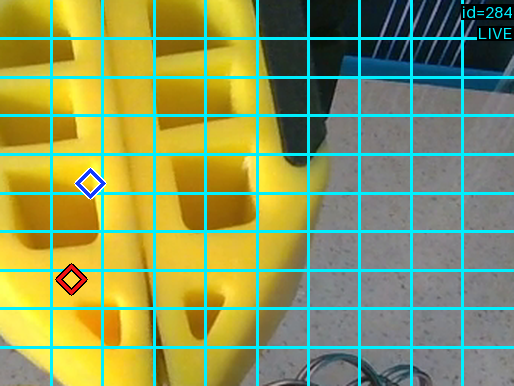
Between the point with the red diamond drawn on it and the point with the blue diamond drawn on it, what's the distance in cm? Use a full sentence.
The point with the red diamond drawn on it and the point with the blue diamond drawn on it sit about 1.3 cm from each other.

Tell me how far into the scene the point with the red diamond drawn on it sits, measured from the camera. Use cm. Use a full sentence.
The depth of the point with the red diamond drawn on it is 6.7 cm.

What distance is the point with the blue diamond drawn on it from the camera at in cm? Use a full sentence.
The estimated depth of the point with the blue diamond drawn on it from the camera is 7.3 cm.

